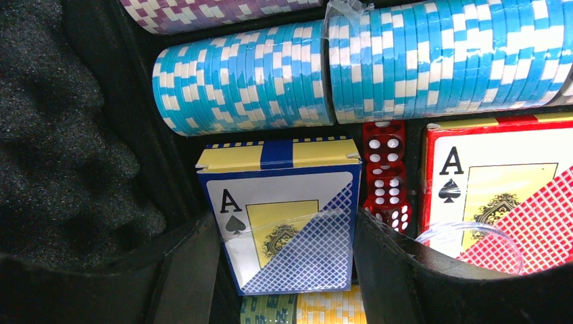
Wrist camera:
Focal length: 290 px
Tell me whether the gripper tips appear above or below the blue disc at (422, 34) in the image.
Below.

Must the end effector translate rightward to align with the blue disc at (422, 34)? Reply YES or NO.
YES.

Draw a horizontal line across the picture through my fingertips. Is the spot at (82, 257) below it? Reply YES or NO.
YES.

